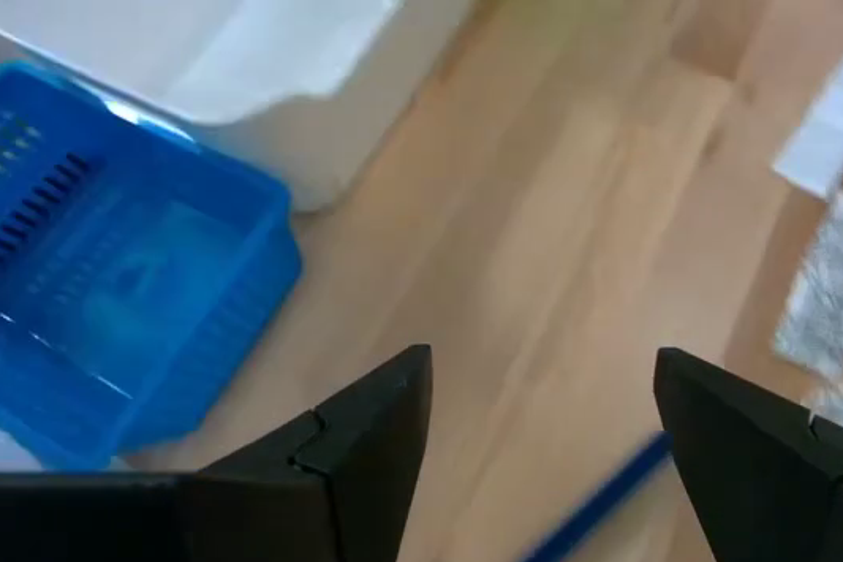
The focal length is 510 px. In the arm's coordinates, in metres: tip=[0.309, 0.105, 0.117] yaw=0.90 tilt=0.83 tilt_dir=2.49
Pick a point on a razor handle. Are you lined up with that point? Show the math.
Razor handle: pixel (600, 502)
Going straight down, the gripper lands at: (533, 462)
Gap right in the picture ≈ 0.024 m
Gap up in the picture ≈ -0.016 m
Picture right, in the arm's axes = (cos(yaw), sin(yaw)) = (cos(0.90), sin(0.90)) = (0.622, 0.783)
Picture up, in the arm's axes = (-sin(yaw), cos(yaw)) = (-0.783, 0.622)
Move = gap right × picture right + gap up × picture up = 0.024 × (0.622, 0.783) + (-0.016) × (-0.783, 0.622) = (0.027, 0.009) m
Goal = tip + move = (0.309, 0.105) + (0.027, 0.009) = (0.336, 0.114) m
Length of the move = √(0.027² + 0.009²) = 0.028 m
Lined up (within 0.02 m)? 0.028 ≥ 0.02, so no
